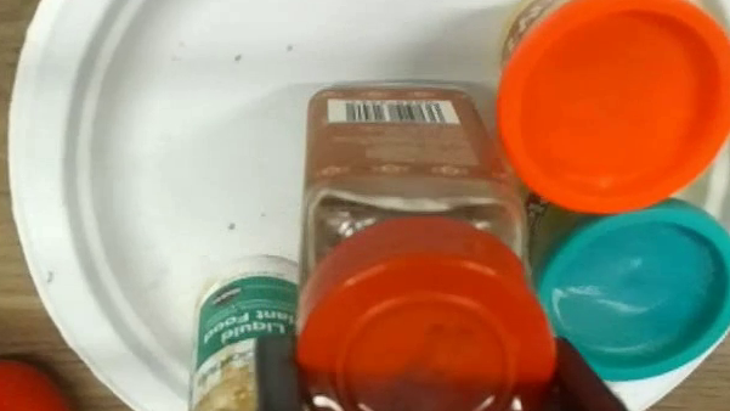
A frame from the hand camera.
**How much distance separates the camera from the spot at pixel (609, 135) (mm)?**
It's roughly 212 millimeters from the lens.

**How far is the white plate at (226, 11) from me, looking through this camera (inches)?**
It's about 9.6 inches away.

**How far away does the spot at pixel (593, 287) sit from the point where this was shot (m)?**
It's about 0.235 meters away.

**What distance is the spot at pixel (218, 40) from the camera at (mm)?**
Somewhere near 247 millimeters.

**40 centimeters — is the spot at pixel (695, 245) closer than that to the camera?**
Yes

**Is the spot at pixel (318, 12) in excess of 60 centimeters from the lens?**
No

